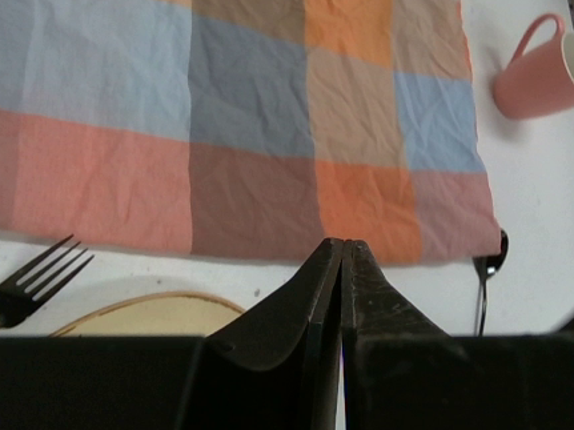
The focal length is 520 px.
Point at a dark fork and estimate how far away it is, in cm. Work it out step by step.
Location: (13, 301)
Endpoints: (12, 274), (39, 307)
Size in pixels = √((39 − 12)² + (307 − 274)²) = 43 px
Real size ≈ 2.3 cm
Distance = focal length × real size / size in pixels = 520 × 2.3 / 43 = 27.8 cm
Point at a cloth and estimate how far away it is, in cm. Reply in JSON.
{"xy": [196, 59], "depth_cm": 37.6}
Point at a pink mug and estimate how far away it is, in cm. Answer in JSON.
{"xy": [549, 79], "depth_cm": 56.0}
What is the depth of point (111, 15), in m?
0.34
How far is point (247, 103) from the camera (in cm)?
39.5
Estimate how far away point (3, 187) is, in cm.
28.4
